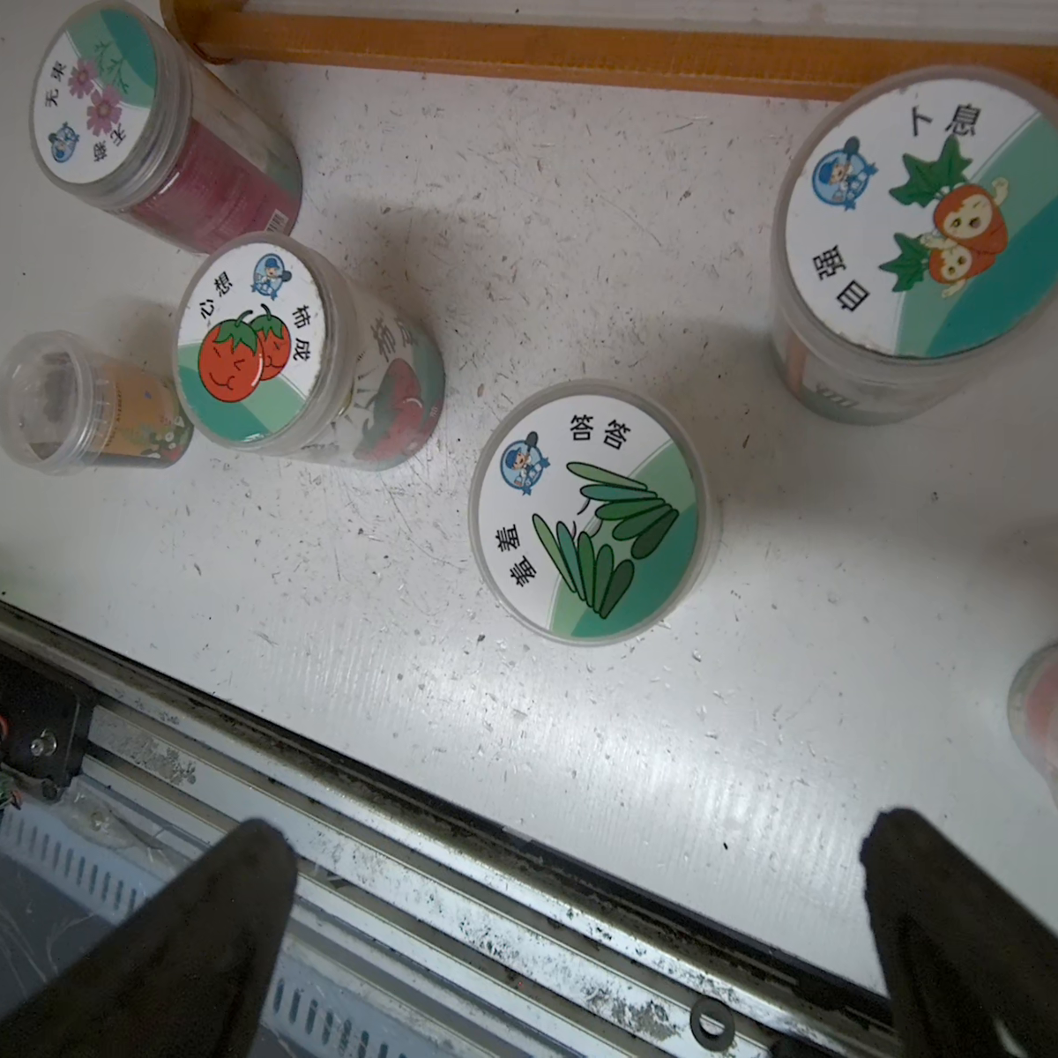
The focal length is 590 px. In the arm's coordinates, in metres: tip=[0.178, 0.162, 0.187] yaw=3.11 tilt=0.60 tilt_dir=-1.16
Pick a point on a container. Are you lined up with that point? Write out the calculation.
Container: pixel (931, 211)
Spot straight below the gripper: (679, 668)
Gap right in the picture ≈ 0.081 m
Gap up in the picture ≈ 0.139 m
Picture right, in the arm's axes = (cos(yaw), sin(yaw)) = (cos(3.11), sin(3.11)) = (-1.000, 0.032)
Picture up, in the arm's axes = (-sin(yaw), cos(yaw)) = (-0.032, -1.000)
Move = gap right · picture right + gap up · picture up = 0.081 · (-1.000, 0.032) + 0.139 · (-0.032, -1.000) = (-0.085, -0.136) m
New position = tip + move = (0.178, 0.162) + (-0.085, -0.136) = (0.093, 0.026) m
Length of the move = √((-0.085)² + (-0.136)²) = 0.160 m
Lined up (within 0.02 m)? 0.160 ≥ 0.02, so no
